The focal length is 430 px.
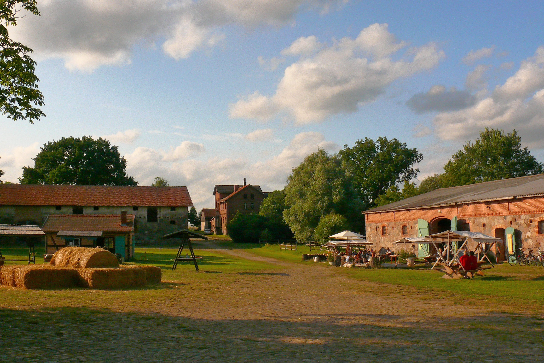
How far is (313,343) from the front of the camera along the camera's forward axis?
287 inches

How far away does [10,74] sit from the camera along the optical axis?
13273 mm

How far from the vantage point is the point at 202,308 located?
10805mm

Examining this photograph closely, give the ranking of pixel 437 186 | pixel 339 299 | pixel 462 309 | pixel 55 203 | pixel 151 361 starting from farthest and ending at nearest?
pixel 437 186 → pixel 55 203 → pixel 339 299 → pixel 462 309 → pixel 151 361

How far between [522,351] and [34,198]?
162 feet

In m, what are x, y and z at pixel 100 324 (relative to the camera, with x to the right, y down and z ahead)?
(-3.39, 2.82, 8.58)

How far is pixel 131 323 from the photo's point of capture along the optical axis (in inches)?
344

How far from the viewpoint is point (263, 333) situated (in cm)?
806

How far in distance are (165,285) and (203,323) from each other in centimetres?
679

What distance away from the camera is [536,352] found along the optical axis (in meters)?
6.69

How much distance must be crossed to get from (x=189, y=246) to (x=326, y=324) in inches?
541

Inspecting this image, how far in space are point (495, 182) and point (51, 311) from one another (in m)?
32.0

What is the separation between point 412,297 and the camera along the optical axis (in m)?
12.8

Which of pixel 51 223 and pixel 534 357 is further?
pixel 51 223

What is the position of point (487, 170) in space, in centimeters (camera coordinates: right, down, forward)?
(2904, -150, 5850)

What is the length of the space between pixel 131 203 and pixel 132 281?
35.8 m

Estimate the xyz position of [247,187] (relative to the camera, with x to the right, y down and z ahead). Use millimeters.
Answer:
(-4304, 1012, 77500)

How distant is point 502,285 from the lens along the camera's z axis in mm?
15375

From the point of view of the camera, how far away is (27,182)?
58781 millimetres

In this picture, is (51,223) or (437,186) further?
(437,186)

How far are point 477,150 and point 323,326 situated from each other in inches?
2268

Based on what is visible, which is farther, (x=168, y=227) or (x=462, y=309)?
(x=168, y=227)

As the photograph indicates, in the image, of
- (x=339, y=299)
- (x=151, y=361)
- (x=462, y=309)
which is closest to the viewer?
(x=151, y=361)
